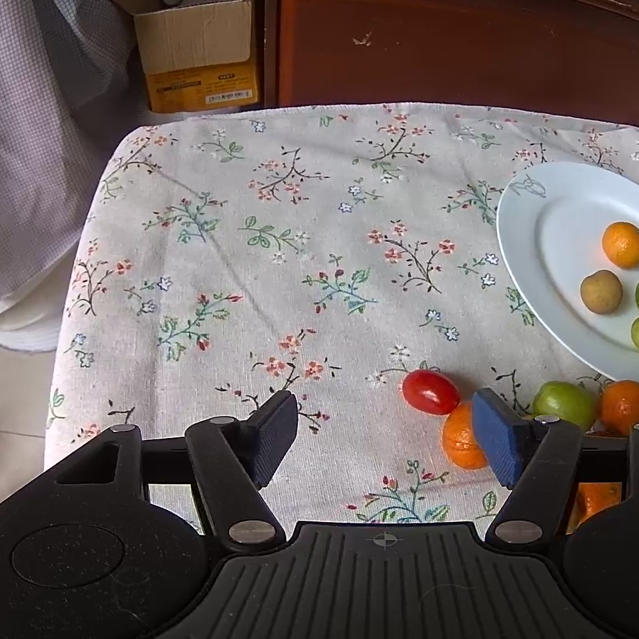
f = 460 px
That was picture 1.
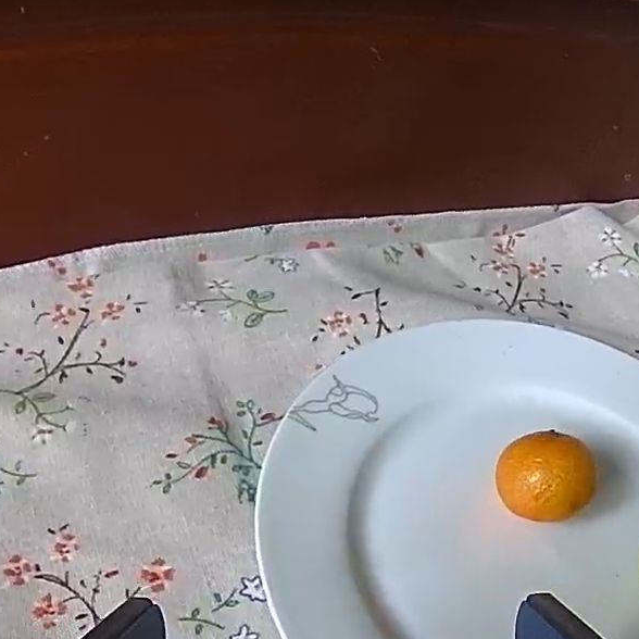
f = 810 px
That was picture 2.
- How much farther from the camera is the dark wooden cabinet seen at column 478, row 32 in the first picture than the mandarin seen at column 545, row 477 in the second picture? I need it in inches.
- 2.1 inches
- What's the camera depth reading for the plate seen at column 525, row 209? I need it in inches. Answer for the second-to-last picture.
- ~12.0 inches
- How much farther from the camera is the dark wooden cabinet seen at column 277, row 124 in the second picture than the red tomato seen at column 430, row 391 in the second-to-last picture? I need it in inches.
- 4.0 inches
